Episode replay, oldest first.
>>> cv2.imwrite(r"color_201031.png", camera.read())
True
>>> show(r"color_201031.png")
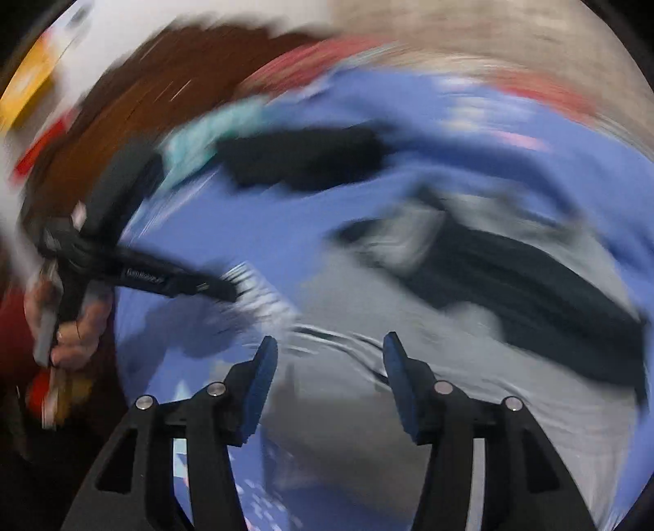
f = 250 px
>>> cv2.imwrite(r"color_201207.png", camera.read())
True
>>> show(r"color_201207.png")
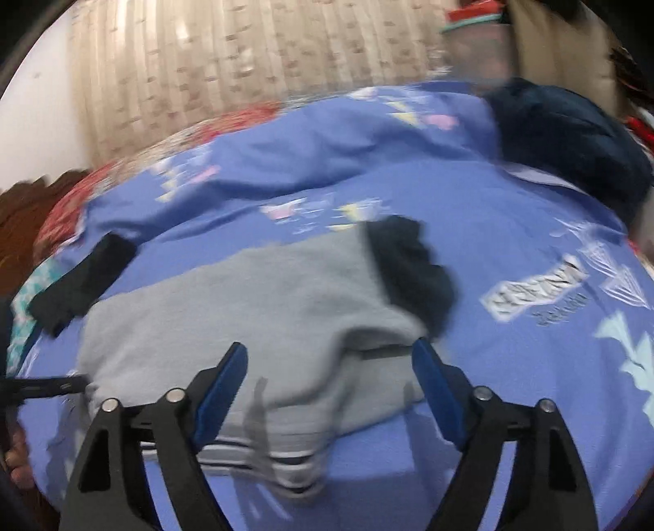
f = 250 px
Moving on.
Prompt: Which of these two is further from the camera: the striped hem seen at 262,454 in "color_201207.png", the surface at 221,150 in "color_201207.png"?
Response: surface at 221,150 in "color_201207.png"

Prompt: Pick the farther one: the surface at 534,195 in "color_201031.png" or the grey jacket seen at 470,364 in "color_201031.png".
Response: surface at 534,195 in "color_201031.png"

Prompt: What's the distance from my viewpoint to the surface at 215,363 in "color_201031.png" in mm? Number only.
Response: 226

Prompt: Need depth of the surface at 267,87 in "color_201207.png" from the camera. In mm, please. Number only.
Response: 962

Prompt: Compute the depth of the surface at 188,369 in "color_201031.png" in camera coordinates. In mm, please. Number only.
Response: 225

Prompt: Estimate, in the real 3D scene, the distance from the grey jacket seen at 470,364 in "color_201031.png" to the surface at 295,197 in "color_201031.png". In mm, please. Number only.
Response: 333

